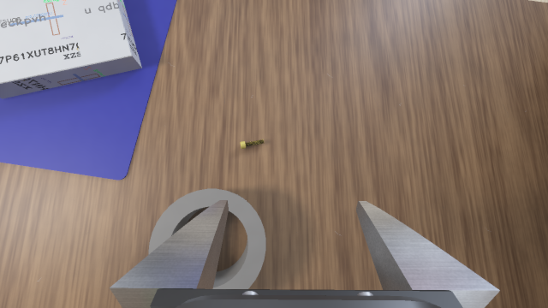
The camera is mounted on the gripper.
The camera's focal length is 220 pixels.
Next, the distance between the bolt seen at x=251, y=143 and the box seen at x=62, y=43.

243 mm

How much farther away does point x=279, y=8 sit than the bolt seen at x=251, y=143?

51 mm

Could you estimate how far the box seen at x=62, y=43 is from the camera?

258 mm

